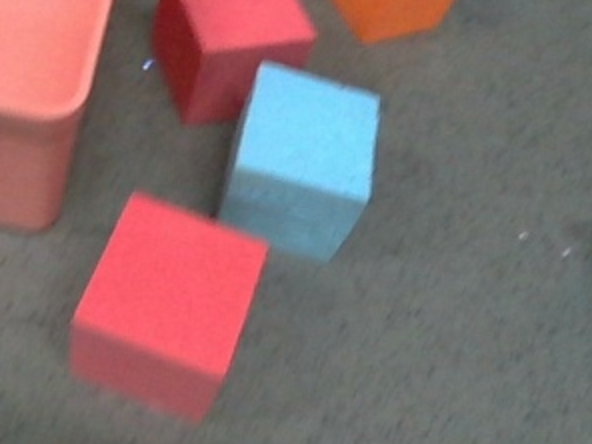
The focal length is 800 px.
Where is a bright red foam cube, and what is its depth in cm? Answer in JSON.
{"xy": [165, 307], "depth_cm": 29.6}
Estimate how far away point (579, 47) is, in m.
0.528
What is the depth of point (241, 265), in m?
0.312
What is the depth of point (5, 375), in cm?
32.8
